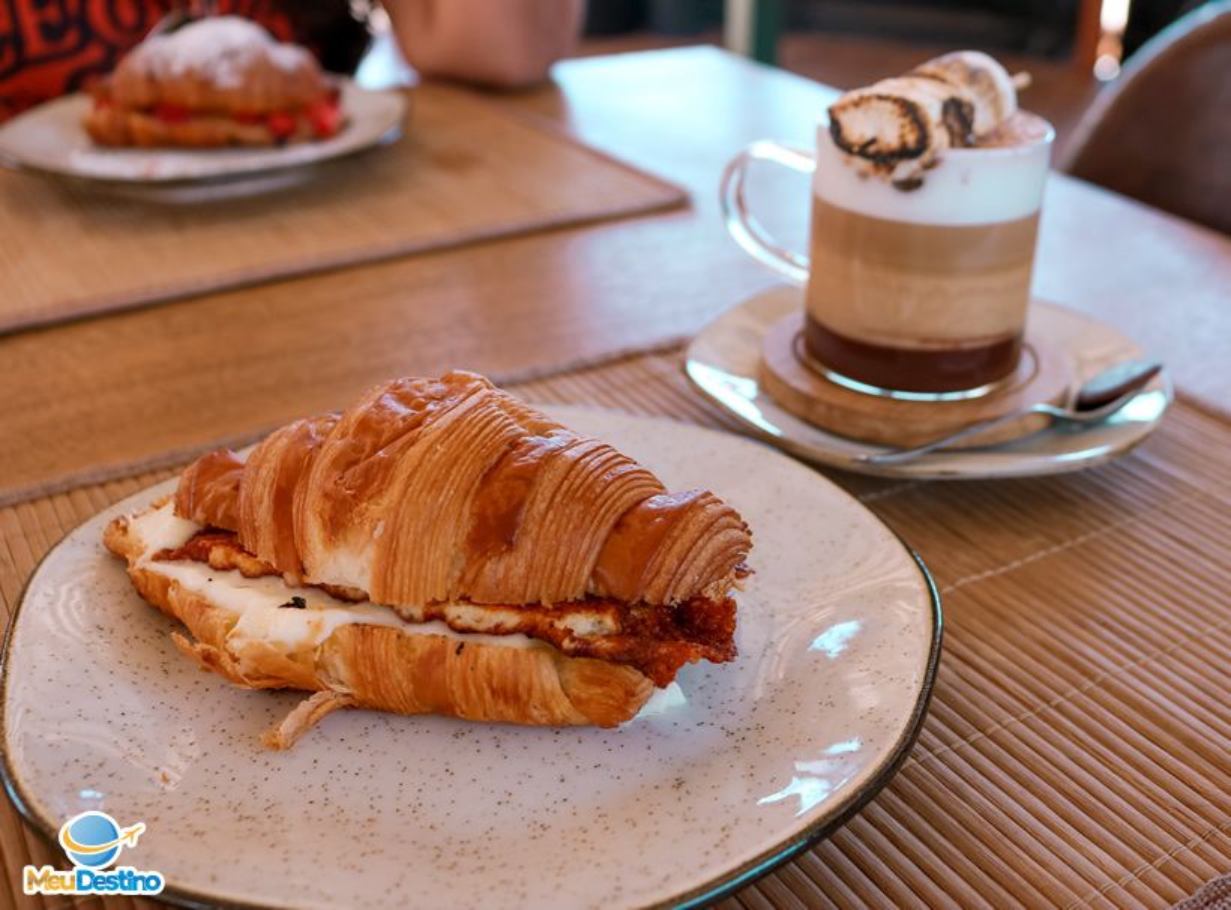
In this image, the depth of the dessert plate near <829, 449> is roughly 59.7 cm.
The depth gap between the golden croissant crust near <464, 506> and the farther metal spoon near <1080, 412> is 14.0 cm.
The marshmallow skewer sits 56.9 cm from the camera.
In camera coordinates, the glass coffee mug has a depth of 59.6 cm.
